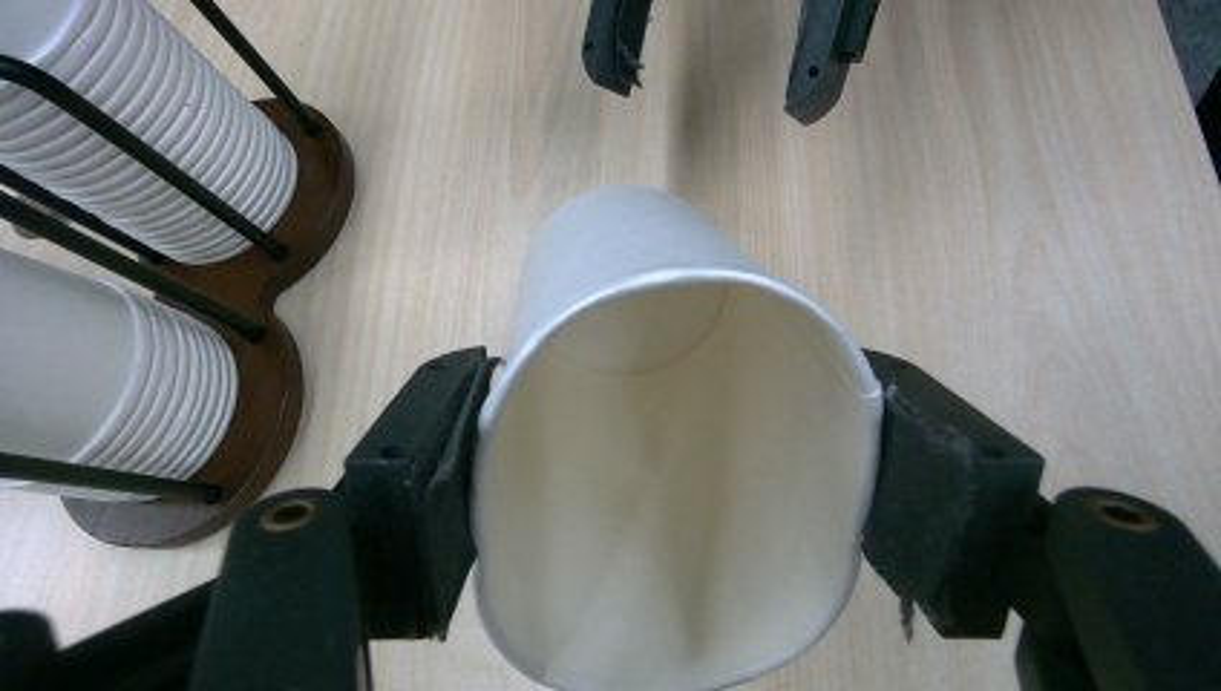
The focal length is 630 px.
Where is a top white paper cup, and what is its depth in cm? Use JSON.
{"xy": [681, 421], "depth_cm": 14.9}
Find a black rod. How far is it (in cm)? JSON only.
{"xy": [249, 56], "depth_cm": 24.5}
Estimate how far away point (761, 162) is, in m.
0.250
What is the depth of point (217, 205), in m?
0.229
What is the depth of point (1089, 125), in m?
0.230
